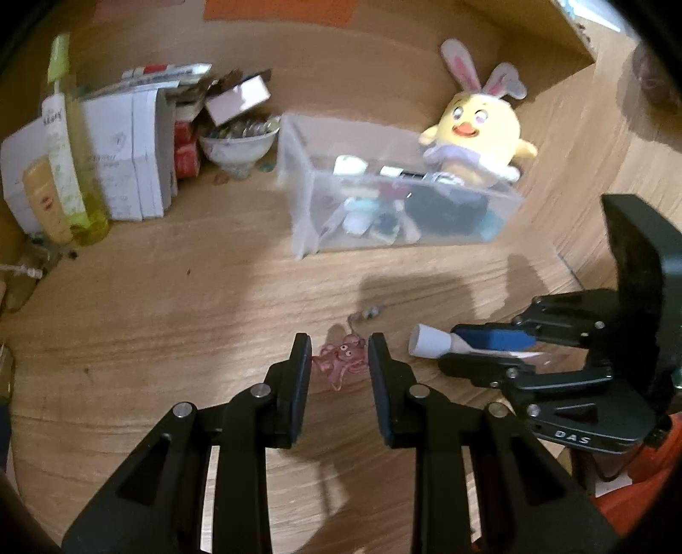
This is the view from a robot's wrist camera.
1. The point at (393, 227) is how far from the camera?
around 0.224 meters
2. Estimate how far from the lens the point at (483, 415) is.
around 0.066 meters
3. which of the point at (296, 435) and the point at (400, 497) does the camera see from farther away
the point at (400, 497)
